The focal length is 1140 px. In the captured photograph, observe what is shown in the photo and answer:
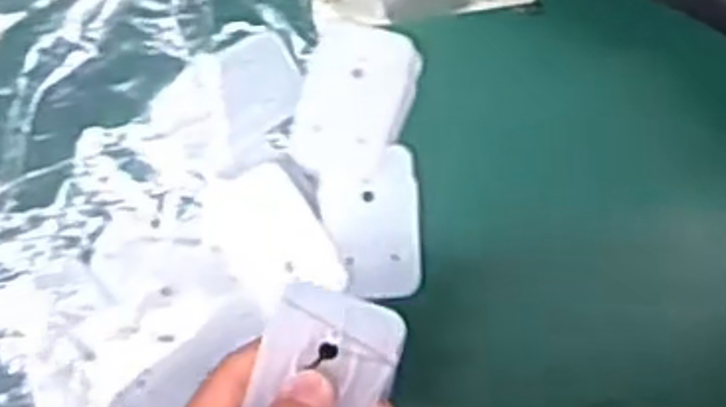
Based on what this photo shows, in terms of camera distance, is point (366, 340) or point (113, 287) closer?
point (366, 340)

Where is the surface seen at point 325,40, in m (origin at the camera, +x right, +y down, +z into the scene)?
(-0.017, -0.073, 0.518)

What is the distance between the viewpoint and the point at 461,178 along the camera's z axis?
522 millimetres

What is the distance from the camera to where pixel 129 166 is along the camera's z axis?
0.498m

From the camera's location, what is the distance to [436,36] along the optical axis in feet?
1.693

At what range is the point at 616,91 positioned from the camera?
1.721 ft

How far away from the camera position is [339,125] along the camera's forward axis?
51.4 centimetres

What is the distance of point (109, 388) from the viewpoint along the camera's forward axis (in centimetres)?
51.1

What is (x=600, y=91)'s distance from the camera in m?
0.524

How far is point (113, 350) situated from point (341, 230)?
4.67 inches

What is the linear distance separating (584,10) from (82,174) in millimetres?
234

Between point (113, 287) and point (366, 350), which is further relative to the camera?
point (113, 287)

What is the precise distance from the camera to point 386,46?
20.28 inches

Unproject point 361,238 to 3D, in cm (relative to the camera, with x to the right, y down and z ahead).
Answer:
(-0.1, 1.6, 51.5)

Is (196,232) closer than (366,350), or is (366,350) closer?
(366,350)

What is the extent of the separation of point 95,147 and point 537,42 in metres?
0.202

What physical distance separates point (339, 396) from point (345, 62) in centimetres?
17.9

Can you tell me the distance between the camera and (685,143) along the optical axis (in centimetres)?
52.3

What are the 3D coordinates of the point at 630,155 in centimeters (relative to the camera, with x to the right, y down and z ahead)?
(12.1, -2.2, 52.6)

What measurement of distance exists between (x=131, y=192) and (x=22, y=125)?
5.4cm

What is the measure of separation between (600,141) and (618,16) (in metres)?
0.056
